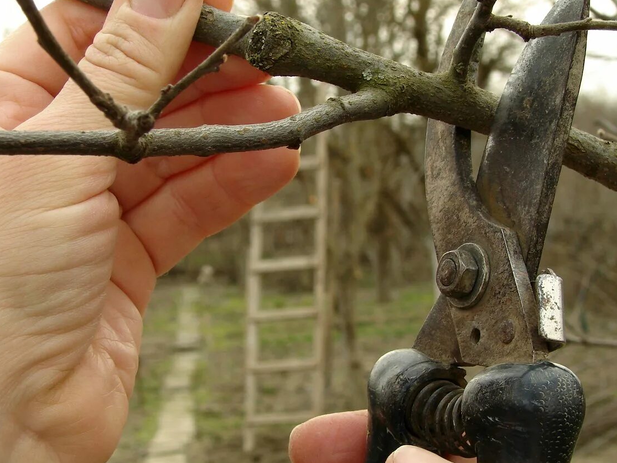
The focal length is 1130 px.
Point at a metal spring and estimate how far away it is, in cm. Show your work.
Location: (440, 418)
Opposite edges: (428, 384), (456, 455)
Span in pixels = √((456 - 428)² + (455 - 384)²) = 76 px
Physical span ≈ 2.3 cm
Depth = focal length · physical span / span in pixels = 1130 · 2.3 / 76 = 34.2 cm
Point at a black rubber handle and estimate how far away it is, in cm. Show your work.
Location: (525, 417)
Opposite edges: (464, 393), (576, 437)
Span in pixels = √((576 - 464)² + (437 - 393)²) = 120 px
Physical span ≈ 3.3 cm
Depth = focal length · physical span / span in pixels = 1130 · 3.3 / 120 = 31.1 cm
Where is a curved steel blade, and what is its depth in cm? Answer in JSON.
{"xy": [535, 127], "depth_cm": 33.3}
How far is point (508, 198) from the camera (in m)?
0.346
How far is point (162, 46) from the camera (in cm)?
35.6
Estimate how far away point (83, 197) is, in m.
0.367
